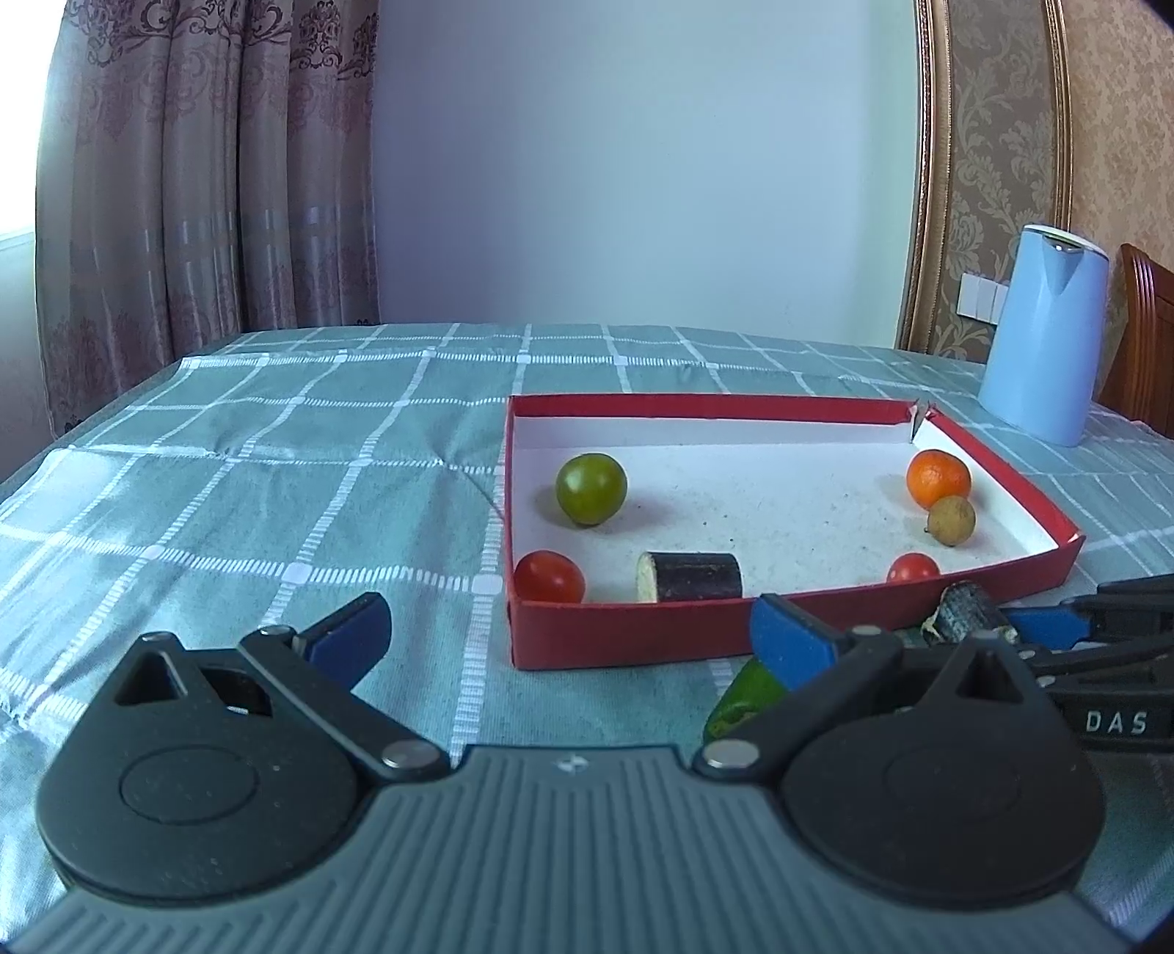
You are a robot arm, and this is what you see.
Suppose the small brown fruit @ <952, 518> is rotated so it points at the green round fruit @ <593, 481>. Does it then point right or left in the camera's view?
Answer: left
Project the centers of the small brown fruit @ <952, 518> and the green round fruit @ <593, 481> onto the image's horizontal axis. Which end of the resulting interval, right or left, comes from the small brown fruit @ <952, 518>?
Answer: right
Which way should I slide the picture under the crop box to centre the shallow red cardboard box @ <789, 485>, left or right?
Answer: left
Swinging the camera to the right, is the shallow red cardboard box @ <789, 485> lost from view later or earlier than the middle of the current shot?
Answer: later
